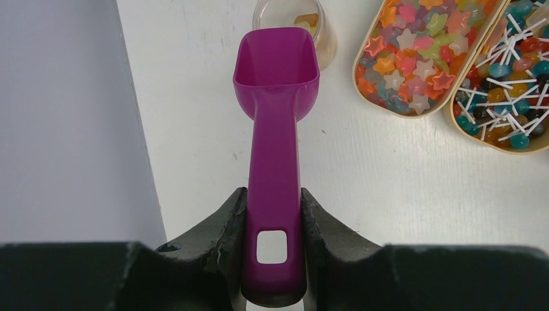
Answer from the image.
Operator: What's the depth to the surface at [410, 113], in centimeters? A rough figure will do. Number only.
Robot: 30
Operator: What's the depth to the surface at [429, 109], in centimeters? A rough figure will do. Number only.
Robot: 30
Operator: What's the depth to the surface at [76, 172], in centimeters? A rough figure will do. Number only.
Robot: 42
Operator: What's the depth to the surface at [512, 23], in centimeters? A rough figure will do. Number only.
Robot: 27
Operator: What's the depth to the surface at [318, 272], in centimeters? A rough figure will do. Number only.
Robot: 6
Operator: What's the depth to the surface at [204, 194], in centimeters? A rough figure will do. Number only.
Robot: 45
